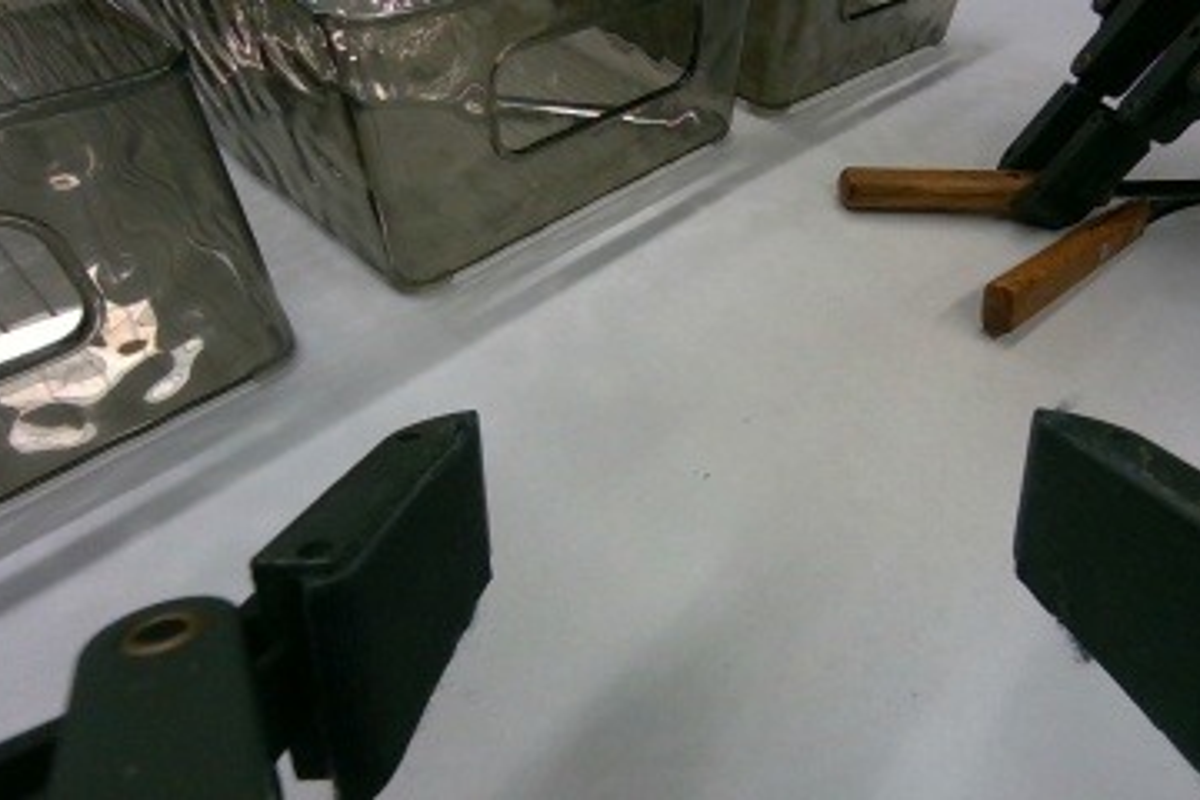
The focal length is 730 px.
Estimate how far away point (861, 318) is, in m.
0.22
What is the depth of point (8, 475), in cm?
14.8
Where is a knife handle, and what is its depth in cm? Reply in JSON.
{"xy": [875, 191], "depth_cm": 25.4}
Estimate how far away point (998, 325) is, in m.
0.21
